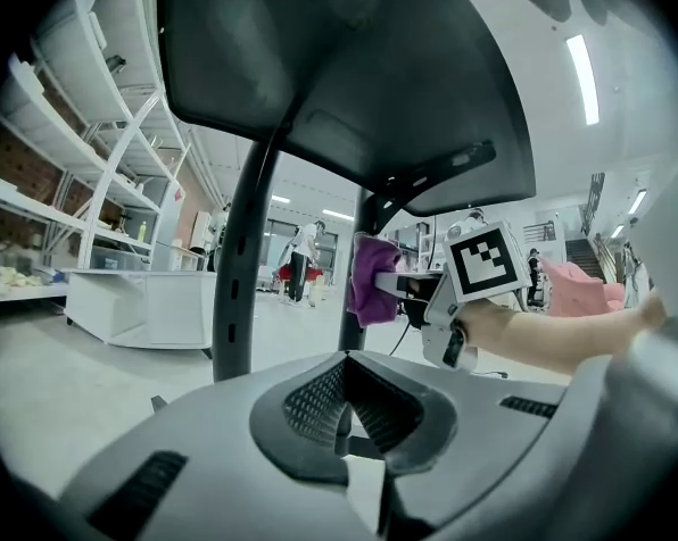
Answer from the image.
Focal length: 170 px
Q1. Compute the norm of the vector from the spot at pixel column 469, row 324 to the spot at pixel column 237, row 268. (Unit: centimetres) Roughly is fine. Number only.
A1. 26

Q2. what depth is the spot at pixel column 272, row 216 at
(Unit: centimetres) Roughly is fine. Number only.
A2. 526

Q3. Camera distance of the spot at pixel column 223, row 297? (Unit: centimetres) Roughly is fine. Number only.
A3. 17

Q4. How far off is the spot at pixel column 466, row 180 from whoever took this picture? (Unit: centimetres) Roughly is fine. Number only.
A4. 21

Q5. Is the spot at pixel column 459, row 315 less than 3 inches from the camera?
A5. no

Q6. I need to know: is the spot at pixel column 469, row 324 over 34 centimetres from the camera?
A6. no

